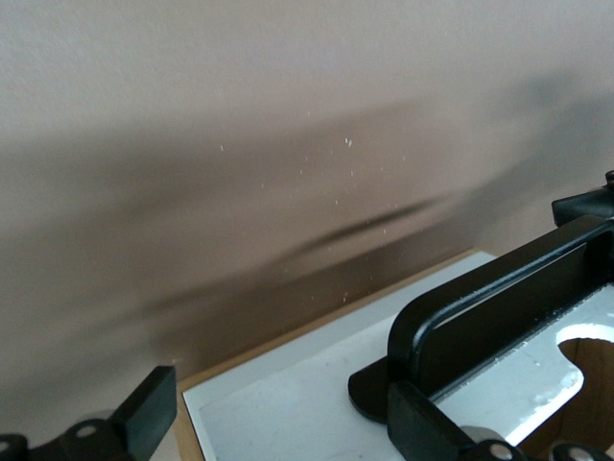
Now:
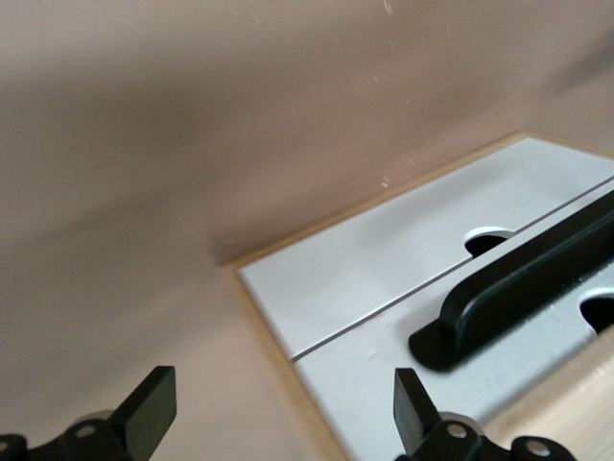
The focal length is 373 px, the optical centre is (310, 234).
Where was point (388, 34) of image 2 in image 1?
[347, 163]
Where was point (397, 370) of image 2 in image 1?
on the gripper
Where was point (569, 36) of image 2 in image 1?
[510, 168]
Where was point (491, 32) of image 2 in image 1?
[442, 163]
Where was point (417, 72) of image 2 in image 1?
[376, 196]
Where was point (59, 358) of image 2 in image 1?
out of view
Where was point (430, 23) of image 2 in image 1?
[386, 155]
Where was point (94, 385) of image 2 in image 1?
out of view
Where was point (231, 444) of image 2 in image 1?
out of view
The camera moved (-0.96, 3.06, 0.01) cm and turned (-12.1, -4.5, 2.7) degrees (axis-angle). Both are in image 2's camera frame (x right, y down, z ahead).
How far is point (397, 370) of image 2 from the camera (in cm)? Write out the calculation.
Match in image 1: it moves with the camera, so can't triangulate
Depth ≈ 14.6 cm
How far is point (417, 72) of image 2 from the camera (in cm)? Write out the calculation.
Match in image 1: (376, 196)
Lens distortion: small
Without the rotation = (376, 196) rotated by (12.1, 4.5, -2.7) degrees = (407, 108)
Disparity in y = 108 − 72 = 36 px
Pixels from centre = 108 − 234 = -126 px
Depth = (focal length × move down − pixels from centre × move ahead) ÷ disparity = (373 × 3.06 − (-126) × 0.01) ÷ 36 = (1141.38 − (-1.26)) ÷ 36 = 1142.64 ÷ 36 = 31.7 cm
